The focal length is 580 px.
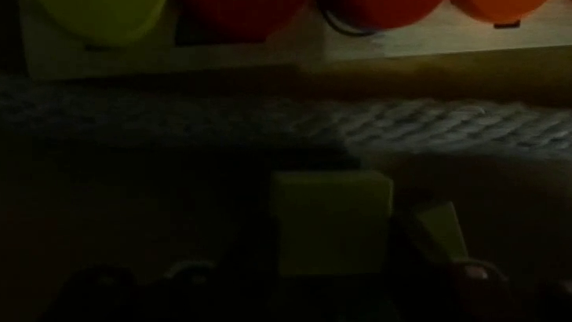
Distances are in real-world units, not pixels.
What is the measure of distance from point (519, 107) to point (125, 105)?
131mm

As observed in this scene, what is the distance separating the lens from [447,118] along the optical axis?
0.197 metres

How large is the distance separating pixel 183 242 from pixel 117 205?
0.086 feet

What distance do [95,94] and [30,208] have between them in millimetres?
46

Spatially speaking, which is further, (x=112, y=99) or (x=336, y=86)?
(x=336, y=86)

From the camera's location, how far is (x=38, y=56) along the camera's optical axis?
16.5 centimetres

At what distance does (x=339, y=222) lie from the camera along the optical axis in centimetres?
16.0

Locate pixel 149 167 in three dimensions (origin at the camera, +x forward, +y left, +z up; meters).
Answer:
(0.189, 0.046, -0.002)

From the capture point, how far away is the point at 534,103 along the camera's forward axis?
0.220 meters

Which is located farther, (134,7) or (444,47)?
(444,47)

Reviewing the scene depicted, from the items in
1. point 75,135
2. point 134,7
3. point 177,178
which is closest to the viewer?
point 134,7

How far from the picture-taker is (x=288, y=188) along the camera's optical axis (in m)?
0.155

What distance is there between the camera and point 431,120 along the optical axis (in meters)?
0.197

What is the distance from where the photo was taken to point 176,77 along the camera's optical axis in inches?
7.28

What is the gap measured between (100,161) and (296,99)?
0.225ft

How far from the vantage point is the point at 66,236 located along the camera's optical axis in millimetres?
186

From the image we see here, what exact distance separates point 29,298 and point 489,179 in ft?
0.556

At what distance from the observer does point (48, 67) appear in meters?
0.166

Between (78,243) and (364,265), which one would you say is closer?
(364,265)

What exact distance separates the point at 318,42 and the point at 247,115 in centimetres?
3.2

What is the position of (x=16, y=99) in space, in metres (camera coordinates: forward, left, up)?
(0.164, 0.080, 0.018)

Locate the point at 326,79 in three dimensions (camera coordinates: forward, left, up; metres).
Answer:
(0.198, -0.013, 0.028)

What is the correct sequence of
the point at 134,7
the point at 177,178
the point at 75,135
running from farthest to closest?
the point at 177,178, the point at 75,135, the point at 134,7
